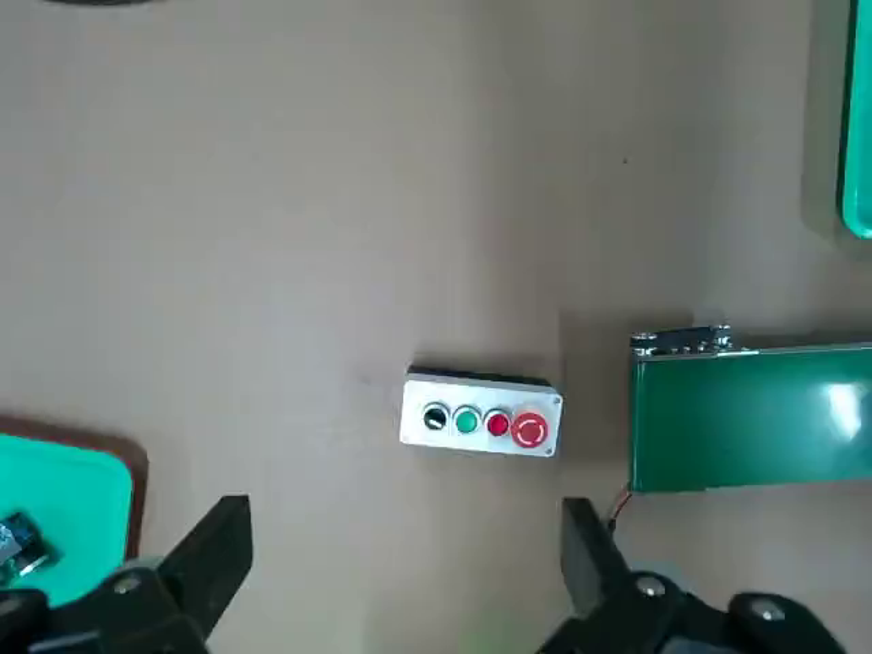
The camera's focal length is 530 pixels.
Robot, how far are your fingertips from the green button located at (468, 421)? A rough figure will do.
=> 0.41 m
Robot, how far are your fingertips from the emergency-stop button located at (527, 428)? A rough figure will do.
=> 0.41 m
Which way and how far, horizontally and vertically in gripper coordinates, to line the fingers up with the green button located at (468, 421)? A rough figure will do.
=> 0.03 m to the right, 0.09 m down
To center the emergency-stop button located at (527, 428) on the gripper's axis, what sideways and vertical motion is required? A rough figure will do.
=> 0.10 m to the right, 0.10 m down
